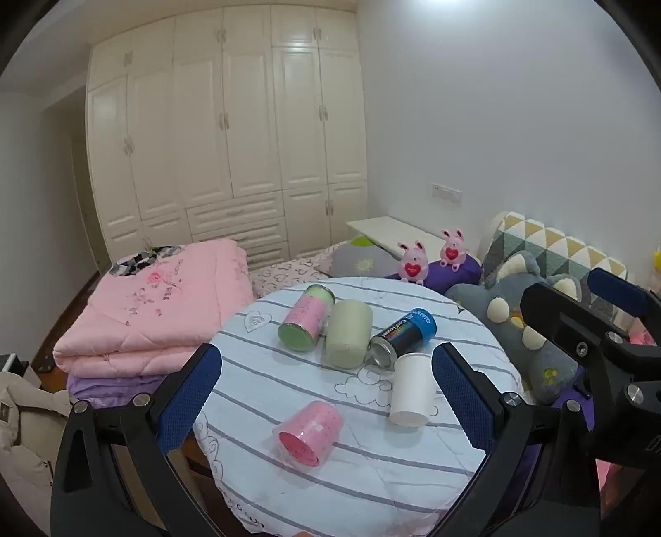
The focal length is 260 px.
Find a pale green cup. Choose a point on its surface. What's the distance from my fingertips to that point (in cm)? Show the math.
Where the fingertips would meet: pixel (324, 337), depth ≈ 13.1 cm
Pale green cup: pixel (350, 325), depth ≈ 40.3 cm
Ahead = object depth - fingertip depth = 40.3 - 13.1 = 27.2 cm
Right of the fingertips ≈ 4.0 cm
Down from the fingertips ≈ 5.2 cm
Distance = sqrt(ahead^2 + right^2 + down^2) = sqrt(27.2^2 + 4.0^2 + 5.2^2) = 28.0 cm
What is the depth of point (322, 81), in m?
1.684
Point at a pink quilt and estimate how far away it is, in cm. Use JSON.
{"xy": [143, 323], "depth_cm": 74.3}
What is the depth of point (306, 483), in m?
0.222
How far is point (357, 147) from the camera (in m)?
2.048
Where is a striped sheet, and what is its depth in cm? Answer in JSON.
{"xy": [388, 480], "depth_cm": 21.7}
